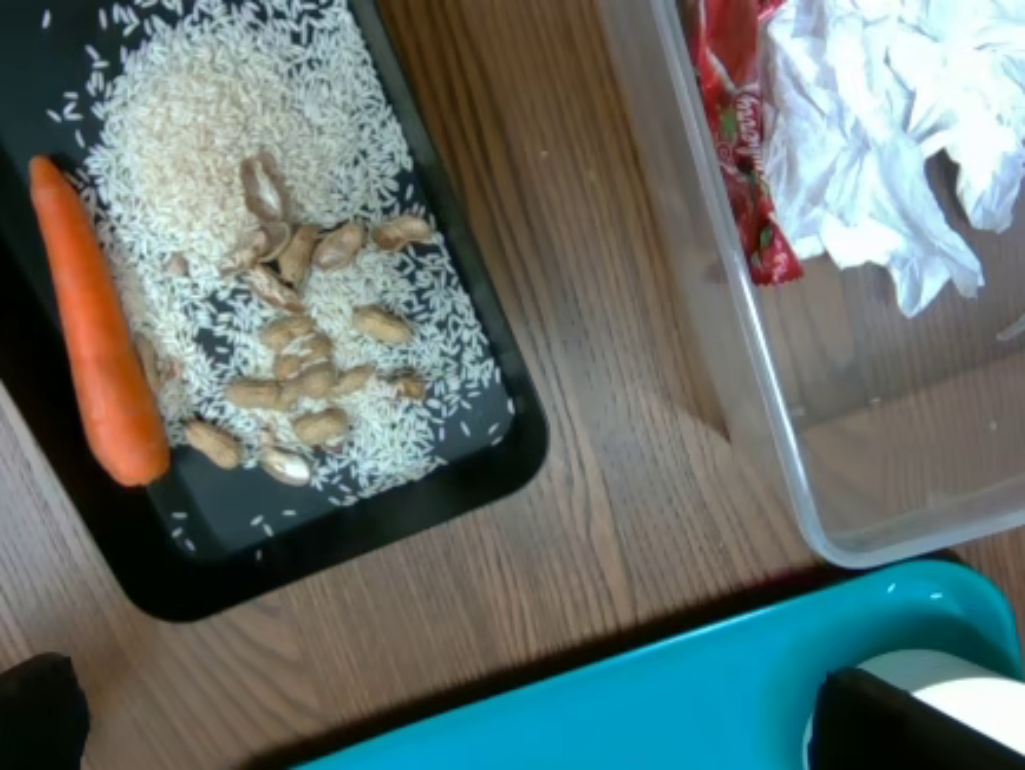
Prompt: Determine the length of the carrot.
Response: Estimated 13.4 centimetres.

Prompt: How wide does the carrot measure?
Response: Roughly 2.3 centimetres.

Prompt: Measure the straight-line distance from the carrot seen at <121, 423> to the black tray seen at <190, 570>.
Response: Just about 7.9 centimetres.

